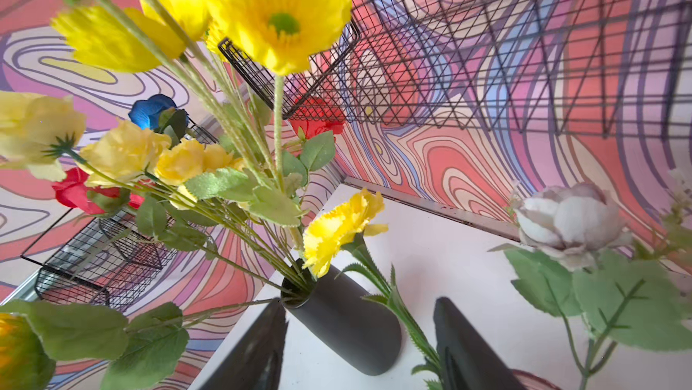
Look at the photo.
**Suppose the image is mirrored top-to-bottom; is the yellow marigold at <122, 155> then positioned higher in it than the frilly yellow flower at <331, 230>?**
no

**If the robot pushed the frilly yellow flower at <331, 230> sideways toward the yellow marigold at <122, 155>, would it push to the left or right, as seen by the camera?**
left

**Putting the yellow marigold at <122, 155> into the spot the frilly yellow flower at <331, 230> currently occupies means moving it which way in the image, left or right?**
right

